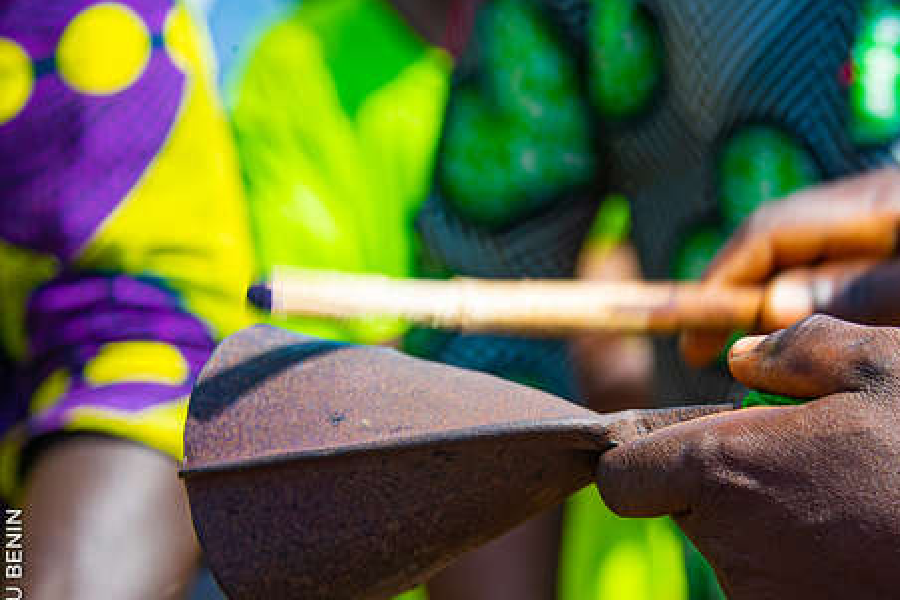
I need to know which is nearer the camera, the spot at (787, 417) or the worn wooden shaft.
spot at (787, 417)

Need depth of the spot at (781, 104) from the camera. Report lengths in millimeters. Digits only.
590

Find the depth of the spot at (50, 228). Report lengths in millimeters. Digits only.
610

What's the camera's distance to the spot at (687, 14) (millimeters)? Digits only.
596

Any idea how far the worn wooden shaft at (538, 303) is from the spot at (787, 417) (millimeters)? Digits only.
117

Distance, the spot at (687, 14) to the spot at (781, 104) (millimeters)? Digits only.
46

